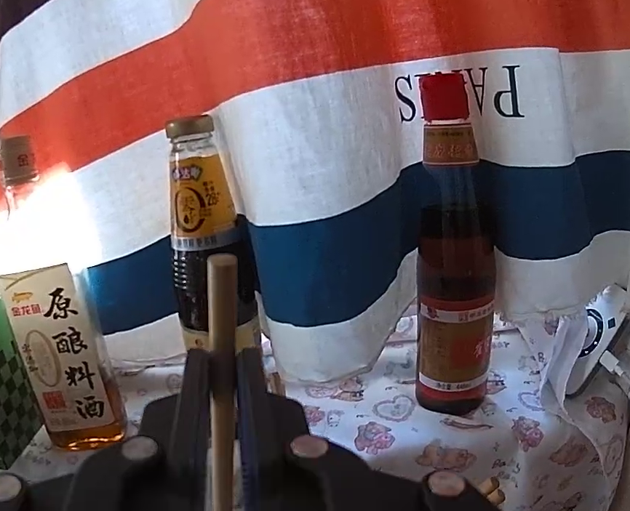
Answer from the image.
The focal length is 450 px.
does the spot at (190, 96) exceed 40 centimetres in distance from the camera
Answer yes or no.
No
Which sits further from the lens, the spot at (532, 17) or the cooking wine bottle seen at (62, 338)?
cooking wine bottle seen at (62, 338)
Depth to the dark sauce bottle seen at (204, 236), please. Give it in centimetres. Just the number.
28.3
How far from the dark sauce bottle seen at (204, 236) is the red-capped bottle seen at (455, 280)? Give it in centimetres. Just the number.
17.8
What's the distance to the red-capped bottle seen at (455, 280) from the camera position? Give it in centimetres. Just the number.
31.0
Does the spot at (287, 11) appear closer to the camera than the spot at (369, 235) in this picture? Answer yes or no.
Yes
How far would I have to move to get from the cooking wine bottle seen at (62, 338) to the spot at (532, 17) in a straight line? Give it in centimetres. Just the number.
38.9
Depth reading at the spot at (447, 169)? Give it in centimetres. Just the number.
29.8
